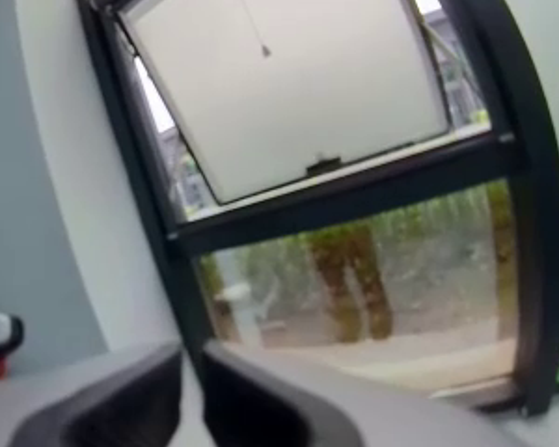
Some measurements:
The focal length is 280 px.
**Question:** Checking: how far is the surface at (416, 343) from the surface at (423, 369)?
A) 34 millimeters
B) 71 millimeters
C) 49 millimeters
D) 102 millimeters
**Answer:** D

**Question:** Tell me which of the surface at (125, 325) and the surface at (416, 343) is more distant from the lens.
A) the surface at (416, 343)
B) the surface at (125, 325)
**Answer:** A

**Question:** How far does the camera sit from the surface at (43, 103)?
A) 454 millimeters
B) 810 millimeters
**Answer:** A

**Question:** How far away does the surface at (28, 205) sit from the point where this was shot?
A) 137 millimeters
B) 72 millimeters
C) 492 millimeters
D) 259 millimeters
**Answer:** C

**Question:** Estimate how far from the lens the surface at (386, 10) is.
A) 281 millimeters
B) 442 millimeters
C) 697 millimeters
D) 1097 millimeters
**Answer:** C

